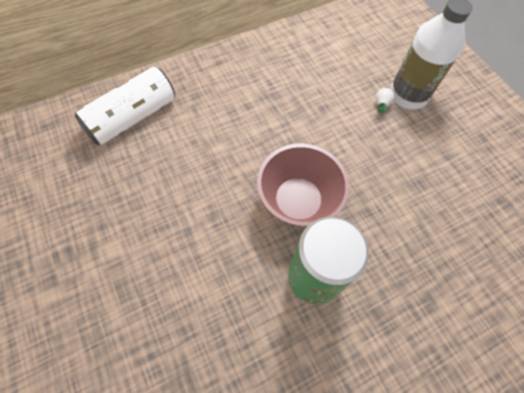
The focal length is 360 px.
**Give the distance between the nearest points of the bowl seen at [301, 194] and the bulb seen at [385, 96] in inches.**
5.6

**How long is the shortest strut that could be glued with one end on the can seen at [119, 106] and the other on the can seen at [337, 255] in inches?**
11.4

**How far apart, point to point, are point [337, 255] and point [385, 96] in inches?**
12.3

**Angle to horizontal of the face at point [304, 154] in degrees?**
68

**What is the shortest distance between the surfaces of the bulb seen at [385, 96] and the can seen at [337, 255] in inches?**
9.4

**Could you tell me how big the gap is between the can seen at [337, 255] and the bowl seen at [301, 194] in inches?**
0.6

